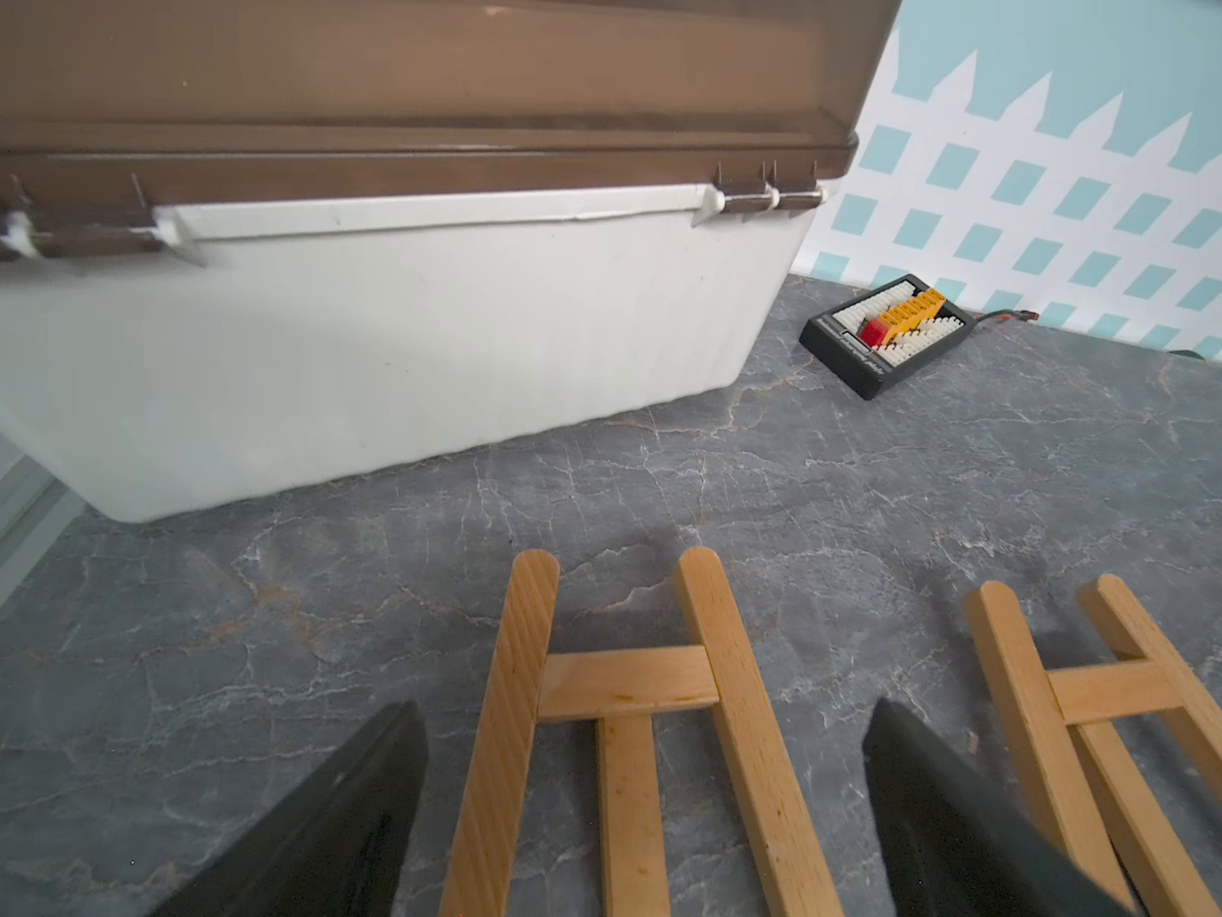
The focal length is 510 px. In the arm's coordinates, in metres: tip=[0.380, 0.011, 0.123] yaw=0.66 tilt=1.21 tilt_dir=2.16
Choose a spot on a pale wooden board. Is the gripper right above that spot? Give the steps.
Pale wooden board: pixel (621, 682)
Going straight down, the gripper lands at: (578, 830)
Offset right in the picture ≈ 0.009 m
Offset up in the picture ≈ 0.036 m
Picture right, in the arm's axes = (cos(yaw), sin(yaw)) = (cos(0.66), sin(0.66)) = (0.790, 0.613)
Picture up, in the arm's axes = (-sin(yaw), cos(yaw)) = (-0.613, 0.790)
Move = offset right · picture right + offset up · picture up = 0.009 · (0.790, 0.613) + 0.036 · (-0.613, 0.790) = (-0.015, 0.034) m
New position = tip + move = (0.380, 0.011) + (-0.015, 0.034) = (0.365, 0.045) m
Length of the move = √((-0.015)² + 0.034²) = 0.037 m
Lined up (within 0.02 m)? 0.037 ≥ 0.02, so no
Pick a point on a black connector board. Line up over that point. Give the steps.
Black connector board: pixel (829, 341)
Going straight down, the gripper lands at: (578, 830)
Offset right in the picture ≈ 0.148 m
Offset up in the picture ≈ 0.260 m
Picture right, in the arm's axes = (cos(yaw), sin(yaw)) = (cos(0.66), sin(0.66)) = (0.790, 0.613)
Picture up, in the arm's axes = (-sin(yaw), cos(yaw)) = (-0.613, 0.790)
Move = offset right · picture right + offset up · picture up = 0.148 · (0.790, 0.613) + 0.260 · (-0.613, 0.790) = (-0.042, 0.296) m
New position = tip + move = (0.380, 0.011) + (-0.042, 0.296) = (0.338, 0.307) m
Length of the move = √((-0.042)² + 0.296²) = 0.299 m
Already lined up (within 0.02 m)? 0.299 ≥ 0.02, so no
